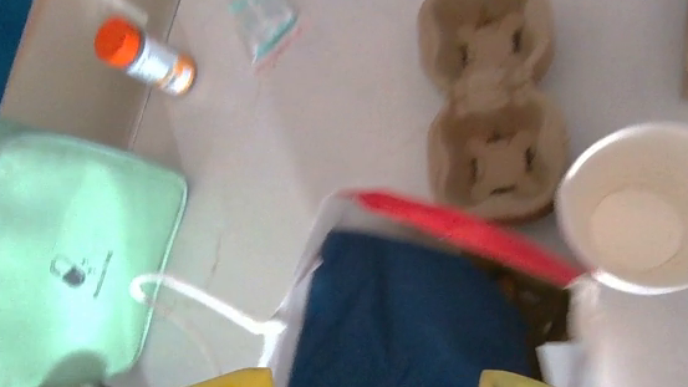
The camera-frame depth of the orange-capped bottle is 22.0 in.
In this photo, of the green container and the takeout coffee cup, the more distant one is the green container.
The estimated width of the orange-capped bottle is 2.0 in.
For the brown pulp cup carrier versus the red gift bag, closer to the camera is the red gift bag.
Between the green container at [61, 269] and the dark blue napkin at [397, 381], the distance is 14.8 in.
